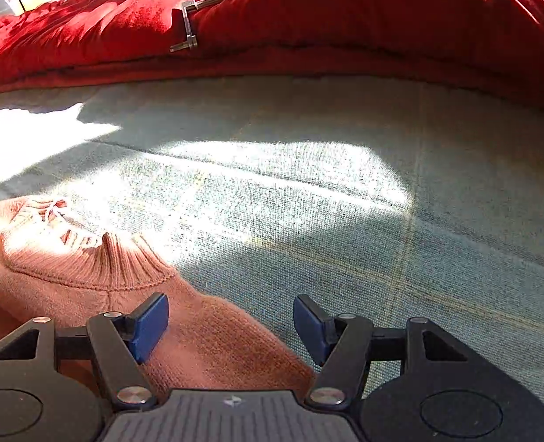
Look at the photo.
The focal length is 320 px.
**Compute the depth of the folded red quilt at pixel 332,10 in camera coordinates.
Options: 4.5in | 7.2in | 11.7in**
11.7in

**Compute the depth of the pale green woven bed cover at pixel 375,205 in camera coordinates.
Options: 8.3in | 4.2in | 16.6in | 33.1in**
8.3in

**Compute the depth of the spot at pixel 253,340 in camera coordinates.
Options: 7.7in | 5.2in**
5.2in

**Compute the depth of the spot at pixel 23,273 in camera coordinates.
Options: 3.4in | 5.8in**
5.8in

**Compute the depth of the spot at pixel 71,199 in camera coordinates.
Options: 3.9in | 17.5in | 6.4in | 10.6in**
10.6in

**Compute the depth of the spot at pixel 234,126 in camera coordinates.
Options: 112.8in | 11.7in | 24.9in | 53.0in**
11.7in

